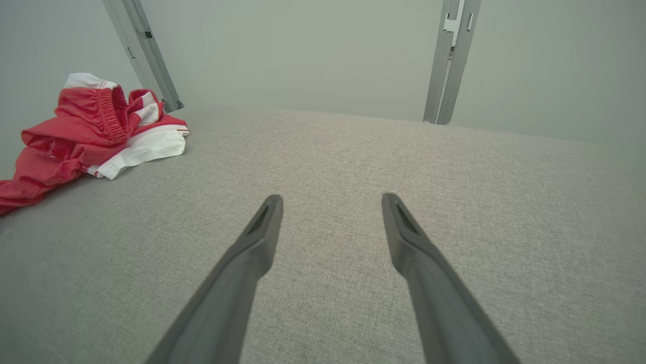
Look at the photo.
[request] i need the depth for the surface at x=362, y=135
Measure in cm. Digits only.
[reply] 40.1
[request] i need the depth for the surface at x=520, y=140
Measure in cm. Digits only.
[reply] 37.6
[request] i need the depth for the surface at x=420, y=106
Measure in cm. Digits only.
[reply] 70.6
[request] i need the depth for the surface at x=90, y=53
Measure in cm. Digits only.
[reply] 70.6
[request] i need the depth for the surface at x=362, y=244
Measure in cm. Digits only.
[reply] 23.2
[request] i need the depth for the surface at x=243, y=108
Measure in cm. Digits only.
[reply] 55.1
